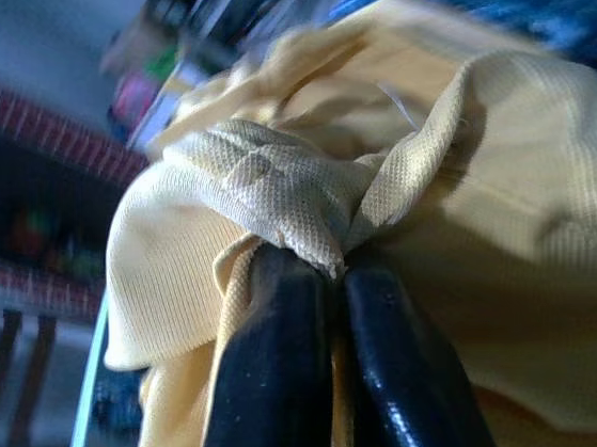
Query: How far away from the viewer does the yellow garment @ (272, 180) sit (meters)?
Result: Looks like 0.085 meters.
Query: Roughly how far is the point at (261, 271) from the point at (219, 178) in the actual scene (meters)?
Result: Around 0.024 meters, point to point.
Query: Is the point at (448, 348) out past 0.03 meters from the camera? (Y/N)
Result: Y
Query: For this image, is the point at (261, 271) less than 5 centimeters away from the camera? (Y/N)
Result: N
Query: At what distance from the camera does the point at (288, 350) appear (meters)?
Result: Somewhere near 0.061 meters.
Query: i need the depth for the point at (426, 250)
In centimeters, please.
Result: It's roughly 9.5 centimeters from the lens.
